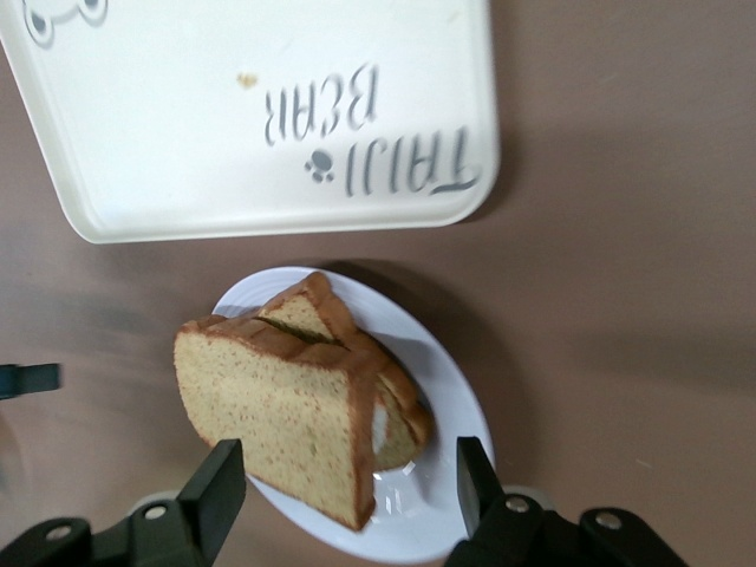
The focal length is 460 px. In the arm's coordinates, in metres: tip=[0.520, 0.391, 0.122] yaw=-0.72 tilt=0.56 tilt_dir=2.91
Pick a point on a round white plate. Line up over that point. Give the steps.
Round white plate: at (416, 526)
Going straight down, the gripper lands at: (464, 319)
Offset right in the image ≈ -0.016 m
Offset up in the image ≈ -0.144 m
Image right, in the arm's axes = (cos(yaw), sin(yaw)) = (cos(-0.72), sin(-0.72)) = (0.752, -0.659)
Image up, in the arm's axes = (-sin(yaw), cos(yaw)) = (0.659, 0.752)
Move = offset right * image right + offset up * image up = -0.016 * (0.752, -0.659) + (-0.144) * (0.659, 0.752) = (-0.107, -0.098) m
New position = tip + move = (0.520, 0.391) + (-0.107, -0.098) = (0.413, 0.293) m
Length of the move = sqrt((-0.107)^2 + (-0.098)^2) = 0.145 m
Lined up already (within 0.02 m)? 0.145 >= 0.02, so no
